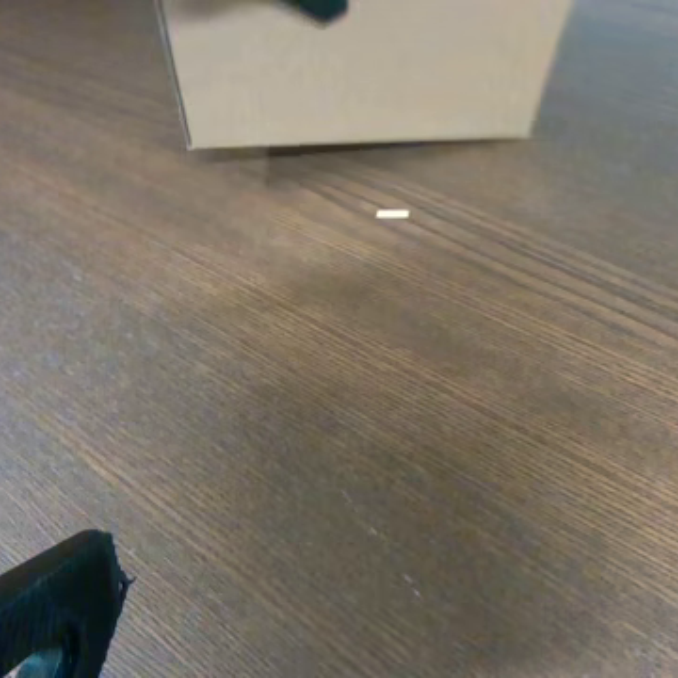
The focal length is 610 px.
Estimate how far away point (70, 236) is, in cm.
32.6
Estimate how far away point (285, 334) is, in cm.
27.6
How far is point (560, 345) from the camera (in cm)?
26.5
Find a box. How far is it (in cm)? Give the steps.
Location: (422, 68)
Endpoints: (174, 74), (547, 74)
Apparent size = 547 − 174 = 373 px
Physical size ≈ 18.8 cm
Distance = focal length × physical size ÷ apparent size = 610 × 18.8 ÷ 373 = 30.7 cm
